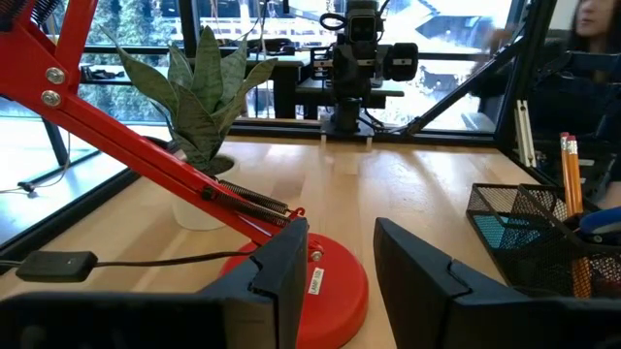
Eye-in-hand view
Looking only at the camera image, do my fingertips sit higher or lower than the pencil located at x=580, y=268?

Higher.

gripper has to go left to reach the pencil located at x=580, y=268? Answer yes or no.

No.

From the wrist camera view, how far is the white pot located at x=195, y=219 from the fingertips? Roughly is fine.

339 millimeters.

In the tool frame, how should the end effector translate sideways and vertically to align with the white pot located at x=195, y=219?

Left 164 millimeters; down 134 millimeters.

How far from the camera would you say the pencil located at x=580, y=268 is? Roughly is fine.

256 millimeters.

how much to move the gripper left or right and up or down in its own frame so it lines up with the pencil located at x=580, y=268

Right 209 millimeters; down 102 millimeters.

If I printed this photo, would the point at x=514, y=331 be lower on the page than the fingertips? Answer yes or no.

Yes.

